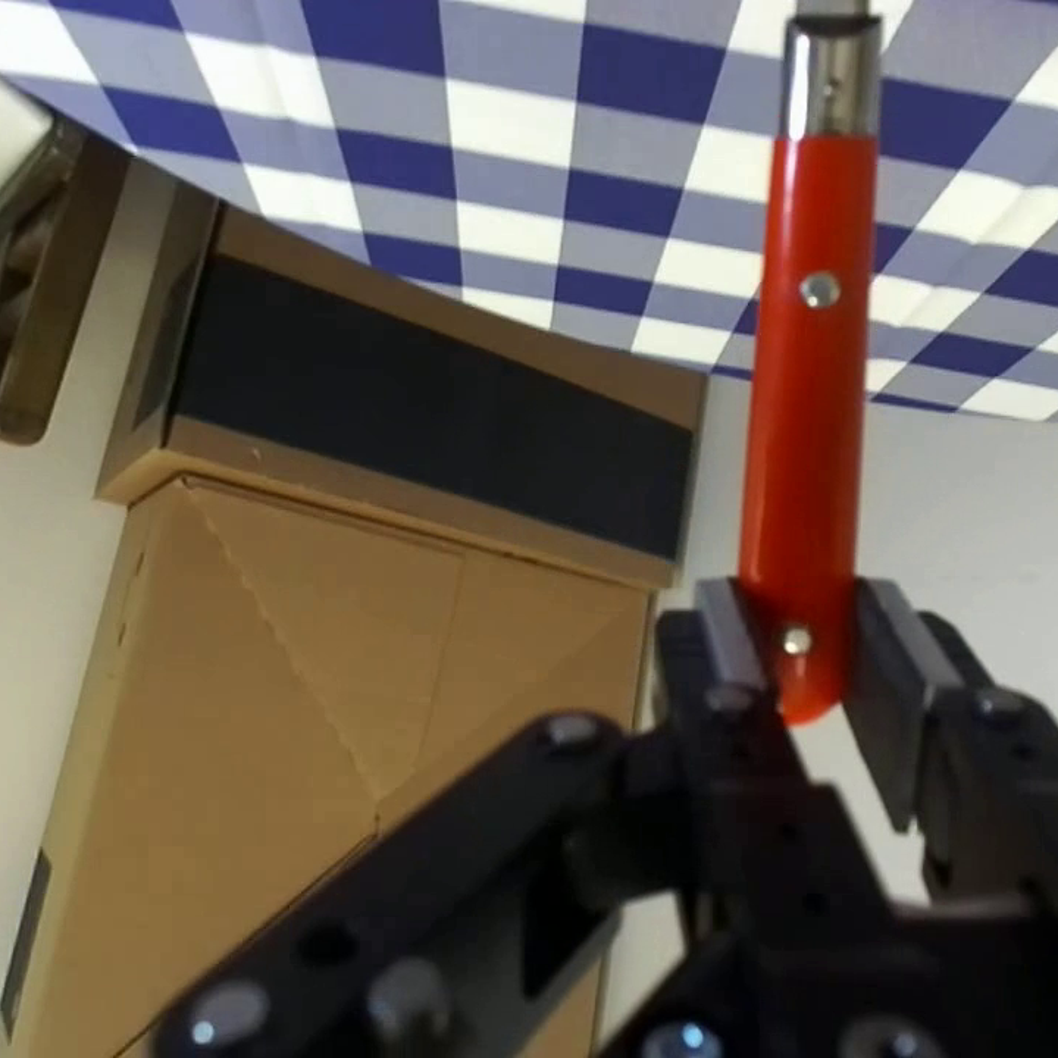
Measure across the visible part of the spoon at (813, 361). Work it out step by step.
True size ~ 1.6 cm
Edge pixels: (752, 358), (866, 365)
Apparent size = sqrt((866 - 752)**2 + (365 - 358)**2) = 114 px
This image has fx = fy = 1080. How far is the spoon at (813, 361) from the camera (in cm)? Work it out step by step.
Depth = focal length * true size / apparent size = 1080 * 1.6 / 114 = 15.2 cm
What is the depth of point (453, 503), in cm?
103.1
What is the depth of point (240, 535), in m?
0.97
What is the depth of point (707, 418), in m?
1.21
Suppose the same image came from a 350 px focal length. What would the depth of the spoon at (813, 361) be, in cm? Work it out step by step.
Depth = focal length * true size / apparent size = 350 * 1.6 / 114 = 4.9 cm
